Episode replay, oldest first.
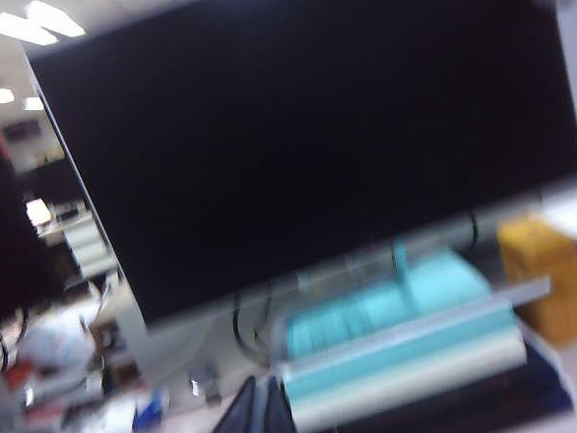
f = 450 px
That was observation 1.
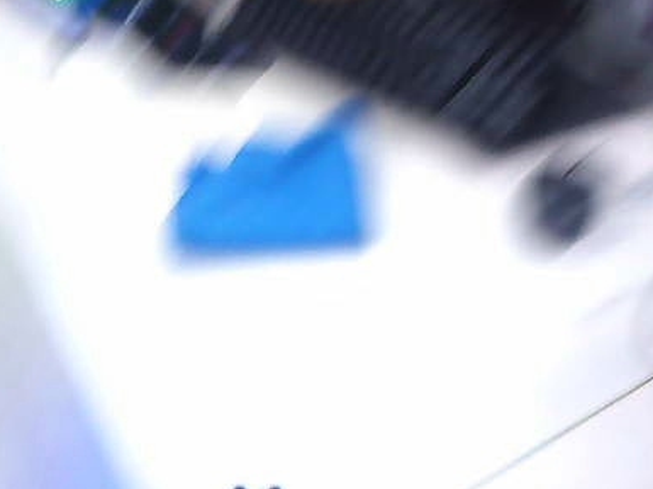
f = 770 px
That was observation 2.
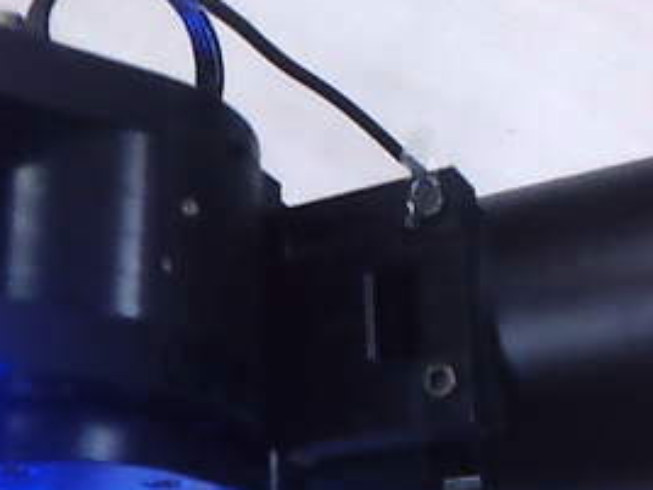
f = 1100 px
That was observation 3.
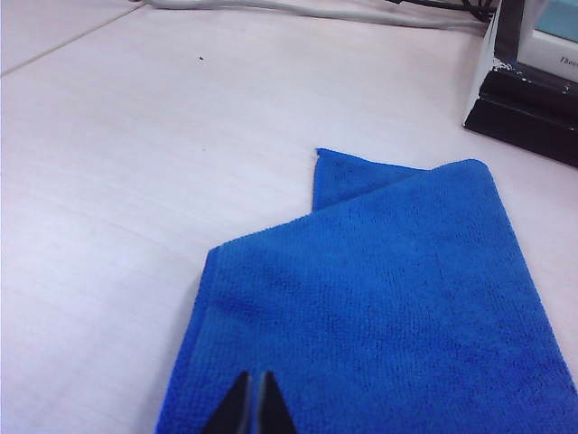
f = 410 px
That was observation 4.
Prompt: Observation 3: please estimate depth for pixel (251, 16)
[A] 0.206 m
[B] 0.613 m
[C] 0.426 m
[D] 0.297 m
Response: [C]

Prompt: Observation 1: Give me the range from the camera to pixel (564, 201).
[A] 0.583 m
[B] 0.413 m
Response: [A]

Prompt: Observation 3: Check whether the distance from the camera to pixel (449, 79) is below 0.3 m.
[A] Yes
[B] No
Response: [B]

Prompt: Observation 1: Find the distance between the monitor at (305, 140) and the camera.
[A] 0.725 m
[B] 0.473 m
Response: [B]

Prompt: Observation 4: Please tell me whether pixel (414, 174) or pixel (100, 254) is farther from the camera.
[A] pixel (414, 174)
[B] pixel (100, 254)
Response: [A]

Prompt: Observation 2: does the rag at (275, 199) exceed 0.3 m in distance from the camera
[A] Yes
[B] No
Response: [A]

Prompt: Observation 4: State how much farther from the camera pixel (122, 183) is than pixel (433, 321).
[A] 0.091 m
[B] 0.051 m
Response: [B]

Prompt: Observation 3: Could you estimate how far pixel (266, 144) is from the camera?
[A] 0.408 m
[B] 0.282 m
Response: [A]

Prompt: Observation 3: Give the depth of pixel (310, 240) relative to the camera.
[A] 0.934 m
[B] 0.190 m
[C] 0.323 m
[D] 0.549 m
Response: [B]

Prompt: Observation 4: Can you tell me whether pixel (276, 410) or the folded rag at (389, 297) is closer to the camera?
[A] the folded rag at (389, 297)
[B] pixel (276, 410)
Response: [B]

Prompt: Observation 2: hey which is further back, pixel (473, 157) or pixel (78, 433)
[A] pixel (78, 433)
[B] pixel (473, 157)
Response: [A]

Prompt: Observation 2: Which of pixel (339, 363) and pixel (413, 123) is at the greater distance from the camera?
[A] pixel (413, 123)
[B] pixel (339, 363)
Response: [A]

